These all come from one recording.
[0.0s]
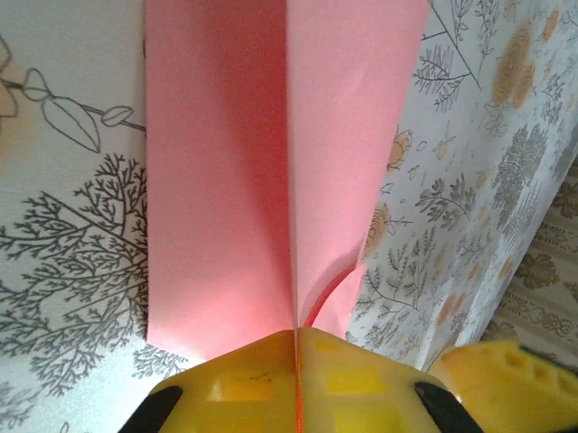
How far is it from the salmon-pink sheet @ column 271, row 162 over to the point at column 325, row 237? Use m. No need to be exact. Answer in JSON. {"estimate_m": 0.05}
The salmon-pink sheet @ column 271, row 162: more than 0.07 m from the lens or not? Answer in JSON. {"estimate": true}
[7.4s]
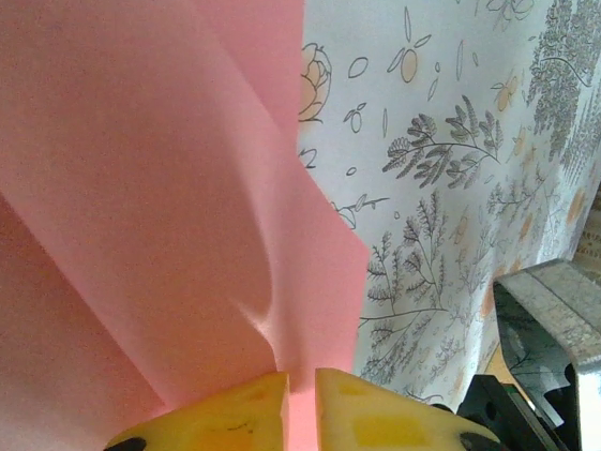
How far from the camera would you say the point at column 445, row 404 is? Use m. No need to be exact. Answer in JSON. {"estimate_m": 0.28}
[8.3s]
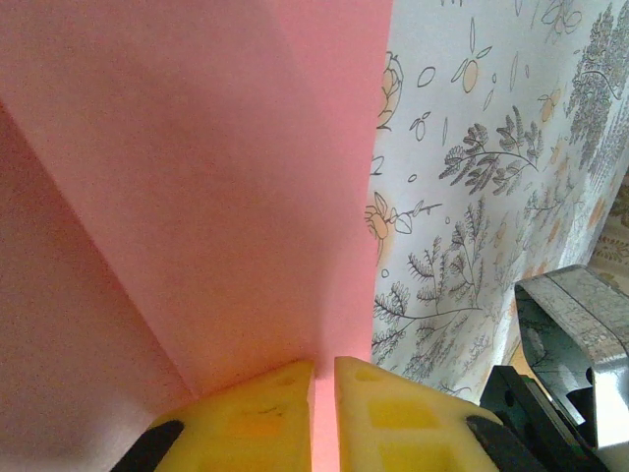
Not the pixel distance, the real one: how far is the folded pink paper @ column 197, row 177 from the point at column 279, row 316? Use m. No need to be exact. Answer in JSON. {"estimate_m": 0.04}
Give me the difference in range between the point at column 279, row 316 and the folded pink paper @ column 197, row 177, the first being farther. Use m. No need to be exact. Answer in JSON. {"estimate_m": 0.02}
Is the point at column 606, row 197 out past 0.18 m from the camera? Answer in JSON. {"estimate": true}
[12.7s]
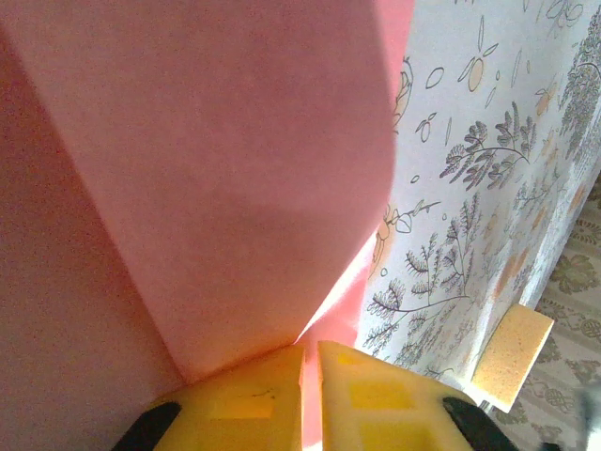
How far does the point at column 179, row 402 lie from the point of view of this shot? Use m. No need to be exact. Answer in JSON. {"estimate_m": 0.06}
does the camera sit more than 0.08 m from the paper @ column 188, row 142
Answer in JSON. {"estimate": false}
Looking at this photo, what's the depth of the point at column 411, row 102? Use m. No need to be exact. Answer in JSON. {"estimate_m": 0.09}
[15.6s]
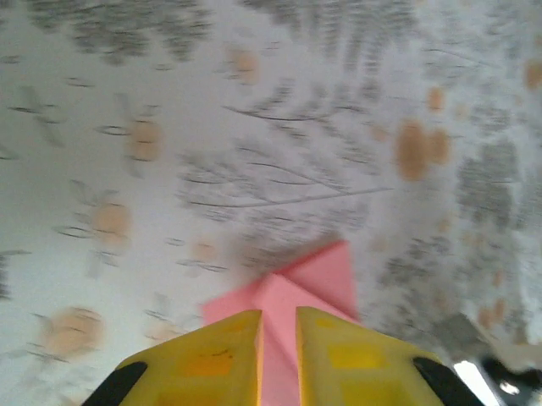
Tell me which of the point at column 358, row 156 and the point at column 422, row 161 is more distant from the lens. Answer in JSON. {"estimate": "point at column 422, row 161"}
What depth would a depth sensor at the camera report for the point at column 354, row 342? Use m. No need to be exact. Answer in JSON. {"estimate_m": 0.07}
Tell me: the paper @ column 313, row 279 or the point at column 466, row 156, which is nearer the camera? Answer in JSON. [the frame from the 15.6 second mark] {"estimate": "paper @ column 313, row 279"}
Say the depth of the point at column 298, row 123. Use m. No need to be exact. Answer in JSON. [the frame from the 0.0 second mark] {"estimate_m": 0.10}
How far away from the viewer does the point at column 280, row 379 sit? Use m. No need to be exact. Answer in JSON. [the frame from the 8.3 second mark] {"estimate_m": 0.08}
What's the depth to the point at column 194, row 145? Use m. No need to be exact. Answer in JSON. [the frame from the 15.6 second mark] {"estimate_m": 0.15}
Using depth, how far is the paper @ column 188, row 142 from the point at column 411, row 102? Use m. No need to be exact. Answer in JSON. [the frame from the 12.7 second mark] {"estimate_m": 0.06}
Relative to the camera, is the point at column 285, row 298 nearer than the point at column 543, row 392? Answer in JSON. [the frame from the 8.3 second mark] {"estimate": true}
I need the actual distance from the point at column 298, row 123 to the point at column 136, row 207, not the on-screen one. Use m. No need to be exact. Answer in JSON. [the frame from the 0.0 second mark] {"estimate_m": 0.05}
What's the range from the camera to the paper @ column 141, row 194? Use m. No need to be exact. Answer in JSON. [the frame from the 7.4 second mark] {"estimate_m": 0.08}
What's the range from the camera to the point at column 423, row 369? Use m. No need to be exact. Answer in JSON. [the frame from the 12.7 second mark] {"estimate_m": 0.20}
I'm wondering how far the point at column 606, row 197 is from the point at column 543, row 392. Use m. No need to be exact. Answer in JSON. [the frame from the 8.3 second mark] {"estimate_m": 0.39}
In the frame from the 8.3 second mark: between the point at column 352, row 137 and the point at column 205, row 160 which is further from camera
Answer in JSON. {"estimate": "point at column 352, row 137"}
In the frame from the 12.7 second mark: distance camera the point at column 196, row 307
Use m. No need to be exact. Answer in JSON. {"estimate_m": 0.07}
